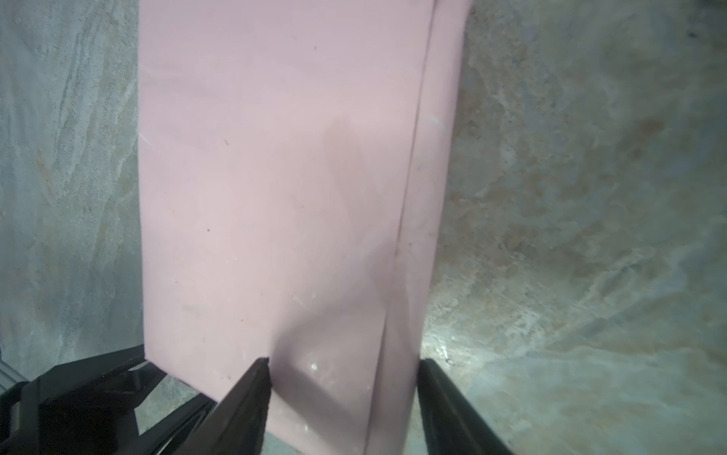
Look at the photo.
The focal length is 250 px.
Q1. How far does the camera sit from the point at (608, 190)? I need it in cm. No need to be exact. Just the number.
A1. 12

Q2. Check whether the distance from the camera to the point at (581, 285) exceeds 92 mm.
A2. Yes

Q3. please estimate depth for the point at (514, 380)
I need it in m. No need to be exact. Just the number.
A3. 0.14

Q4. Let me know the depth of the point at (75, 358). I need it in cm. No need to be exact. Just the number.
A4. 33

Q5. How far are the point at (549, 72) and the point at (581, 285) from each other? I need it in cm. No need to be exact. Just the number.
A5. 10

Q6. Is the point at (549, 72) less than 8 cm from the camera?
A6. No

